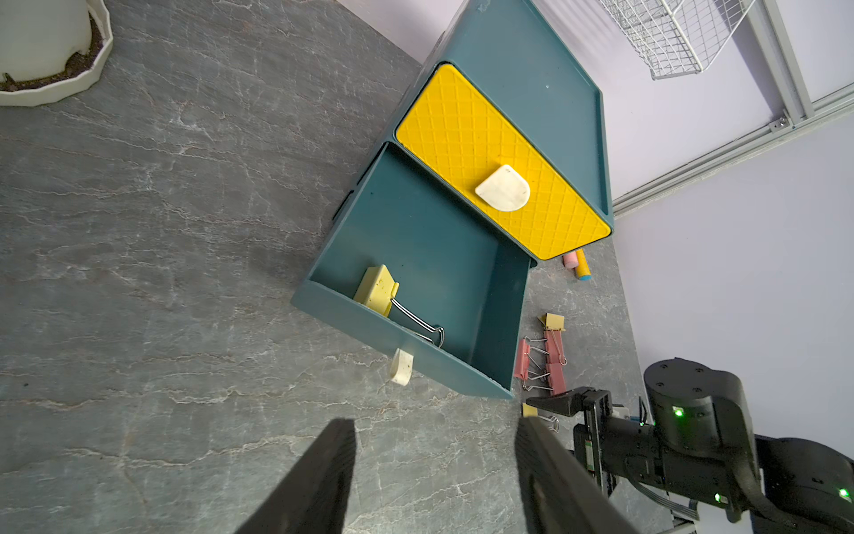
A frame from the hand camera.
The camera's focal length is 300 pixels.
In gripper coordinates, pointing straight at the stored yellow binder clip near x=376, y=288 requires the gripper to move down.
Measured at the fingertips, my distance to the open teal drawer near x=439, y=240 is 242 mm.
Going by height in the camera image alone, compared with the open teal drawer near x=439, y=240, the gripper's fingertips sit lower.
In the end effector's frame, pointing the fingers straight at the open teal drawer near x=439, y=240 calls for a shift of 10 mm right and 39 mm down.
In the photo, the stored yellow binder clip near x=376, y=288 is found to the left of the gripper.
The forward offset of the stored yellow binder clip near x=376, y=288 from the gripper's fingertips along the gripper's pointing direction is 155 mm.
